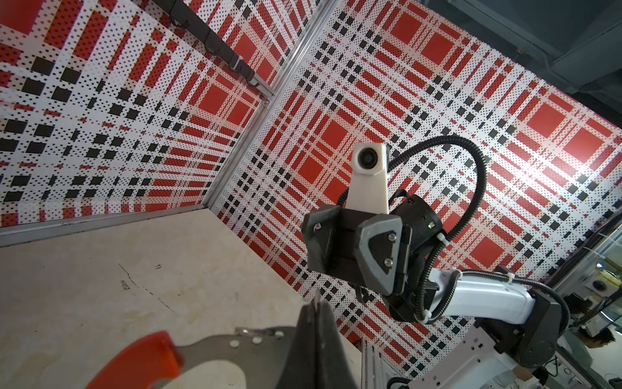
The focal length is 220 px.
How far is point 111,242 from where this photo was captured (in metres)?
0.47

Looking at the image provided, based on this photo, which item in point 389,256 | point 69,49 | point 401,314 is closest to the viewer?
point 389,256

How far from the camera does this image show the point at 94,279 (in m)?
0.39

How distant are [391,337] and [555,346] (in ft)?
1.61

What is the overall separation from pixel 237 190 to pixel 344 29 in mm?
647

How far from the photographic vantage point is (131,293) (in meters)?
0.41

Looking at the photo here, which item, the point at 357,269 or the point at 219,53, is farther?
the point at 219,53

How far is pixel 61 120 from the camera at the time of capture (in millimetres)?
371

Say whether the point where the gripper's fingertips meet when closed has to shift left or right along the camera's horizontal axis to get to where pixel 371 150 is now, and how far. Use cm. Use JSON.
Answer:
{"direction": "right", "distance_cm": 6.1}

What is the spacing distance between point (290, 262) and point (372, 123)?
54.3 cm

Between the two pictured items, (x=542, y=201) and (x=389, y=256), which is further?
(x=542, y=201)

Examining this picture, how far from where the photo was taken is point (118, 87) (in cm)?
40.4

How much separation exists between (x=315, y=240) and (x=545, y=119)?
0.82m

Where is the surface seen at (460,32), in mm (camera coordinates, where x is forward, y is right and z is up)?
(650, 430, 445)

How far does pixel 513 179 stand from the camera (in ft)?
2.12

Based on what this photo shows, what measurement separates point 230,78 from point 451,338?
1.00m

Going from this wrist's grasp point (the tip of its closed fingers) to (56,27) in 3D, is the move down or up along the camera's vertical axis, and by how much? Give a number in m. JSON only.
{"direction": "up", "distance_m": 0.262}

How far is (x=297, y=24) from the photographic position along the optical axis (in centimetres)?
67.5

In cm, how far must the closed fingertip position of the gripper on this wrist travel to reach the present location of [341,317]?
78.6

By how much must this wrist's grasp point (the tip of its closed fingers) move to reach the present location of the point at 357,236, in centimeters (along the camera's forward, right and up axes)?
(6.3, 3.0, 2.1)

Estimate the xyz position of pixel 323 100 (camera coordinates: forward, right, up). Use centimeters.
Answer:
(75.1, 2.8, 29.3)

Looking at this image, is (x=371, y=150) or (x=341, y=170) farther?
(x=341, y=170)

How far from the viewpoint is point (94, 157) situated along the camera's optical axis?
452 millimetres

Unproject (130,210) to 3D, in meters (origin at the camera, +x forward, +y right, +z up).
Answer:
(0.585, -0.497, -0.046)

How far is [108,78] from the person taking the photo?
0.38 meters

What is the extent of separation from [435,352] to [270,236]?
0.67m

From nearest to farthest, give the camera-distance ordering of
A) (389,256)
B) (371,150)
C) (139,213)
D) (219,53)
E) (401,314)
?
(389,256)
(371,150)
(401,314)
(219,53)
(139,213)
